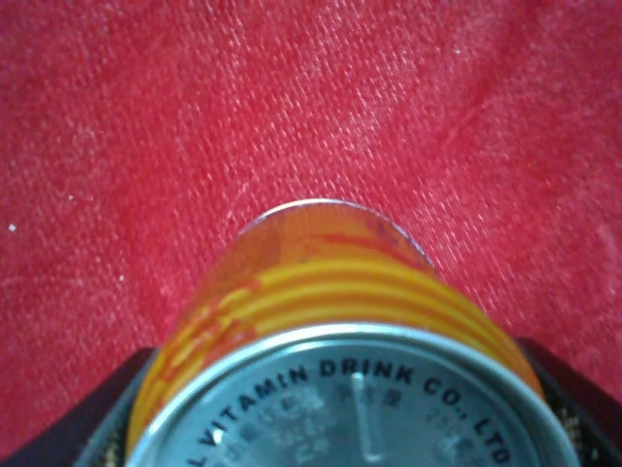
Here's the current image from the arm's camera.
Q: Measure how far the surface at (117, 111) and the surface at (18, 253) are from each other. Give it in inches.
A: They're about 2.0 inches apart.
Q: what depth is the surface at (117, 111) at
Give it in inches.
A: Around 6.5 inches.
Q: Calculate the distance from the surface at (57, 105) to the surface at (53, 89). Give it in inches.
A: Around 0.2 inches, point to point.
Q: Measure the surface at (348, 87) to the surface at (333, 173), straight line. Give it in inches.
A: They're about 1.0 inches apart.
